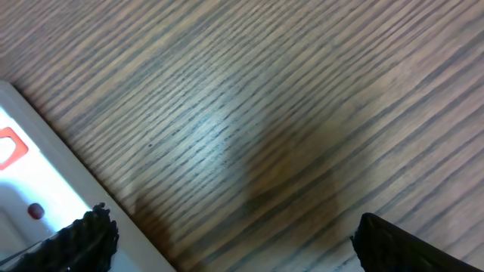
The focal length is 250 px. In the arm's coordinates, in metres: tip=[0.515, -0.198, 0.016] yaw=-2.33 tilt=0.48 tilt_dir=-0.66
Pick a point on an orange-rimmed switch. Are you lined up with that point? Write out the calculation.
Orange-rimmed switch: pixel (16, 155)
Going straight down, the gripper lands at: (241, 211)
Offset right in the picture ≈ -0.093 m
Offset up in the picture ≈ 0.026 m
Picture right, in the arm's axes = (cos(yaw), sin(yaw)) = (cos(-2.33), sin(-2.33)) = (-0.688, -0.725)
Picture up, in the arm's axes = (-sin(yaw), cos(yaw)) = (0.725, -0.688)
Move = offset right * picture right + offset up * picture up = -0.093 * (-0.688, -0.725) + 0.026 * (0.725, -0.688) = (0.083, 0.050) m
Goal = tip + move = (0.515, -0.198) + (0.083, 0.050) = (0.598, -0.148) m
Length of the move = sqrt(0.083^2 + 0.050^2) = 0.097 m
Lined up (within 0.02 m)? 0.097 >= 0.02, so no
